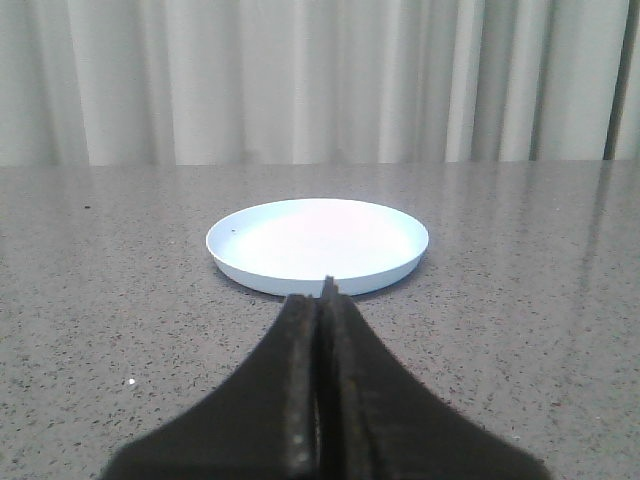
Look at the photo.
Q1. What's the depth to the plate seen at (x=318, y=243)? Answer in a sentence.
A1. The distance from the camera to the plate seen at (x=318, y=243) is 44 cm.

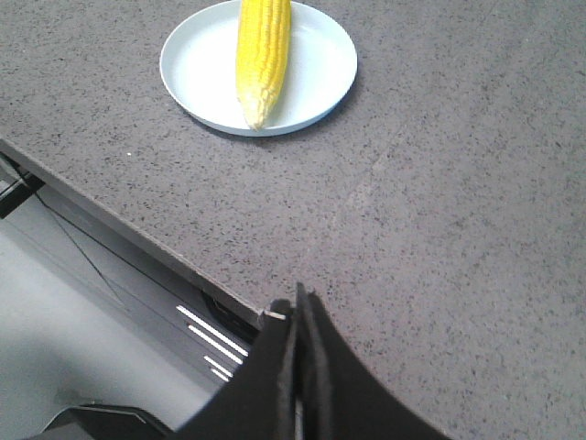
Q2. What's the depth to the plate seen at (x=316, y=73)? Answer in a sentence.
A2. The distance from the camera to the plate seen at (x=316, y=73) is 44 cm.

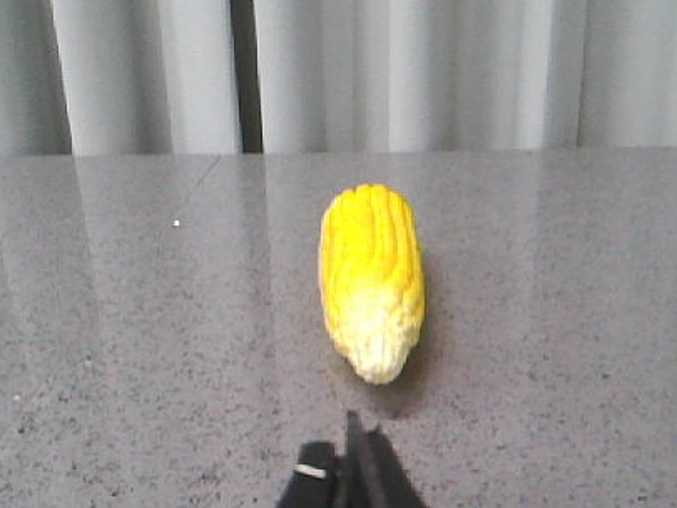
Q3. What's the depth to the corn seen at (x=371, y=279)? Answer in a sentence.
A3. The distance from the camera to the corn seen at (x=371, y=279) is 34 cm.

